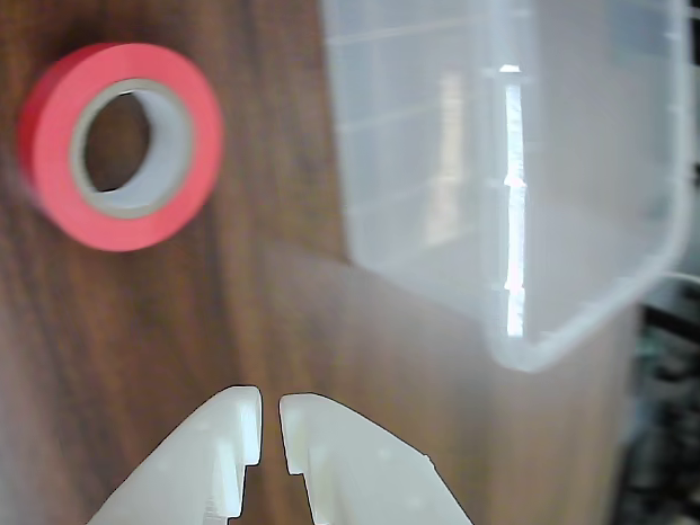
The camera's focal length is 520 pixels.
1. From this vantage point, how far off is the spot at pixel column 258, row 323 (centimeters)?
20.1cm
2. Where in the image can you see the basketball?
no basketball in view
3. Does the spot at pixel column 36, row 213 fall at a range of less than 6cm from the camera? Write 1 for yes and 0 for no.
0
